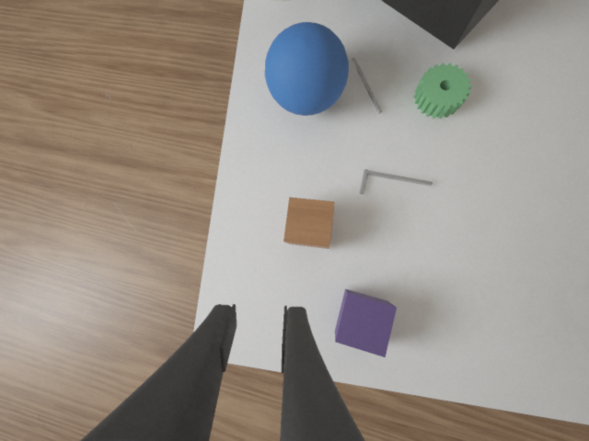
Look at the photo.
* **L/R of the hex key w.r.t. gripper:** right
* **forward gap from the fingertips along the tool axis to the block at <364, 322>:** 6.3 cm
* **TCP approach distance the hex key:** 13.3 cm
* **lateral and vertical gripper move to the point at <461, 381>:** right 11.7 cm / down 10.6 cm
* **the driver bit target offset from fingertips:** right 6.3 cm / up 6.9 cm / forward 17.1 cm
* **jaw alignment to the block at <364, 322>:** right 5.2 cm / down 6.0 cm
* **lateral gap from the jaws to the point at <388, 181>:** right 7.7 cm
